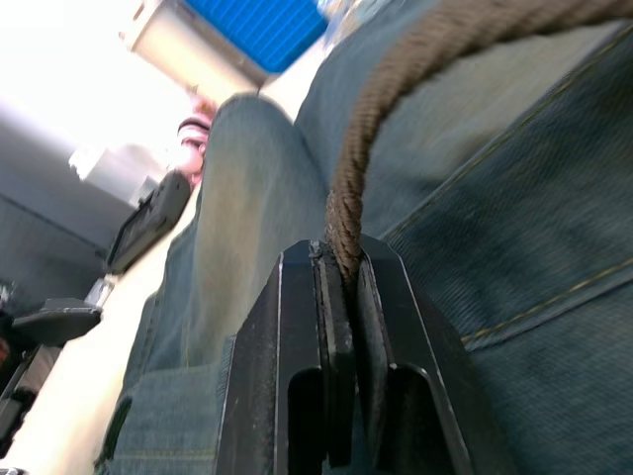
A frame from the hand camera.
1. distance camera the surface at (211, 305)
roughly 21 cm
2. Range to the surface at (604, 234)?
roughly 8 cm
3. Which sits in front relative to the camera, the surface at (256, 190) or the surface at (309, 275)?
the surface at (309, 275)
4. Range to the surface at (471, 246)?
roughly 10 cm
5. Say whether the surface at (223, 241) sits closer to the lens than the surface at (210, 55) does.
yes
